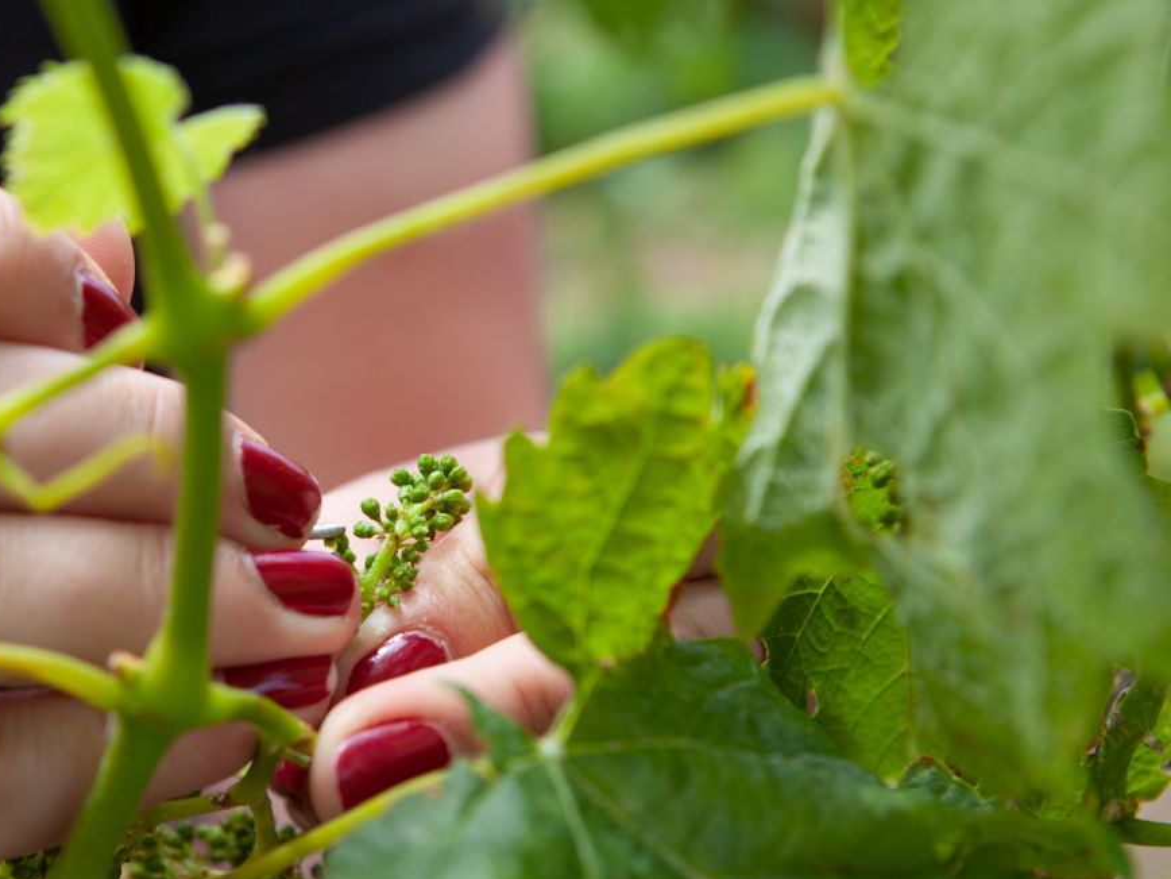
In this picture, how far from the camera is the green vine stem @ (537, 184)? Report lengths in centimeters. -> 21.5 centimeters
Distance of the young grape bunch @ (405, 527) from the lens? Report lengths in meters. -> 0.294 meters
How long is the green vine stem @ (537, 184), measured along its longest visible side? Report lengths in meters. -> 0.058 meters
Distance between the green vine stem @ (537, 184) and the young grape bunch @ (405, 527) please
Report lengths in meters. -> 0.086 meters
